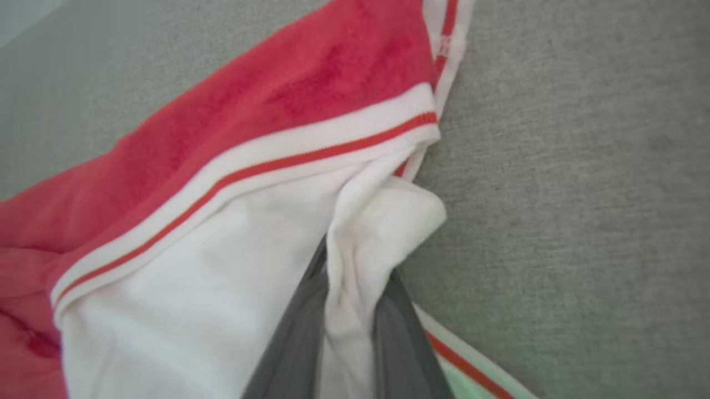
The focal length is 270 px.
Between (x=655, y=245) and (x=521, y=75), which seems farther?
(x=521, y=75)

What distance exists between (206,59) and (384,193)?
12.5cm

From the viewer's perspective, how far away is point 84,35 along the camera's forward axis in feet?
0.67

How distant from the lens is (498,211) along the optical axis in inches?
3.32

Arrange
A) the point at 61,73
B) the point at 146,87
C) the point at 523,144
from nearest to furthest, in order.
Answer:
the point at 523,144, the point at 146,87, the point at 61,73

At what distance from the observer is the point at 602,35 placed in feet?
0.27

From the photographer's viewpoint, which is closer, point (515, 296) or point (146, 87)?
point (515, 296)

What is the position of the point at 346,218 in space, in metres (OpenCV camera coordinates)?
(-0.002, 0.005, 0.083)

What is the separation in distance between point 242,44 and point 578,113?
0.14 metres

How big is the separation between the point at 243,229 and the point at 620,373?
0.12 meters

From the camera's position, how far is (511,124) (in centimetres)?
8.7

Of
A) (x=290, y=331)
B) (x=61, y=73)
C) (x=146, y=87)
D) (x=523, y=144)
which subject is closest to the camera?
(x=290, y=331)

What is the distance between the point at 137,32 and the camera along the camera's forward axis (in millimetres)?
173

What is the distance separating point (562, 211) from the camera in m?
0.08

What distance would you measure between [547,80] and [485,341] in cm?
8.4

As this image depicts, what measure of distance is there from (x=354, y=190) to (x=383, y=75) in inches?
1.55

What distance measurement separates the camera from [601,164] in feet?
0.25

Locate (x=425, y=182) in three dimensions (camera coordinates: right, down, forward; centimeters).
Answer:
(2.5, -0.6, 9.5)

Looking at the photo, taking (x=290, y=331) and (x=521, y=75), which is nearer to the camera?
(x=290, y=331)

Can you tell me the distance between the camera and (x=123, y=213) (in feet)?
0.36

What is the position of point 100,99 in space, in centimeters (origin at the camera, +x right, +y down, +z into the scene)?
(-15.7, -6.4, 16.4)

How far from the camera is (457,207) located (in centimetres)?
8.9
